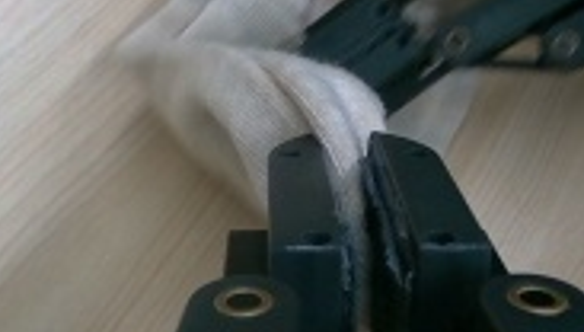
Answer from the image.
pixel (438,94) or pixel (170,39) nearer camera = pixel (170,39)
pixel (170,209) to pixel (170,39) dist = 1.7 inches
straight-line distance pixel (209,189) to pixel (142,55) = 1.5 inches
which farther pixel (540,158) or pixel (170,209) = pixel (540,158)
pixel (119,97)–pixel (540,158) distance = 5.1 inches
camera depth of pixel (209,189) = 6.9 inches
